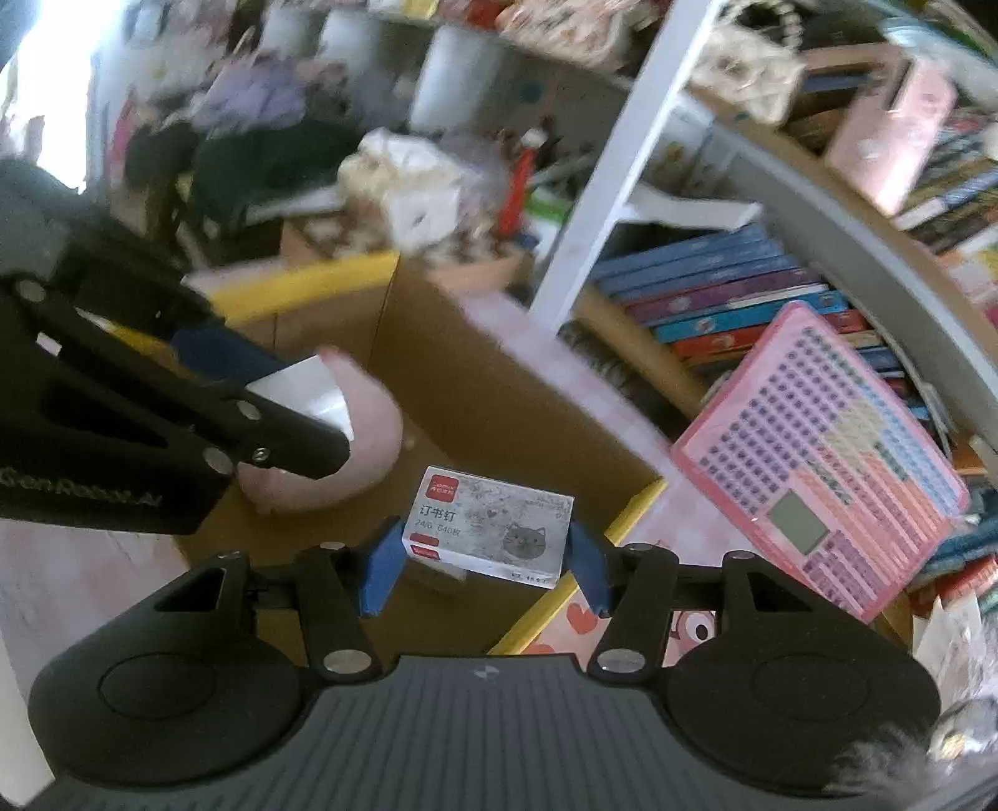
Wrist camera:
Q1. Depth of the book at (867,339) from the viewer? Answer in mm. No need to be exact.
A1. 364

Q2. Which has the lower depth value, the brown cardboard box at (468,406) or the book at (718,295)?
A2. brown cardboard box

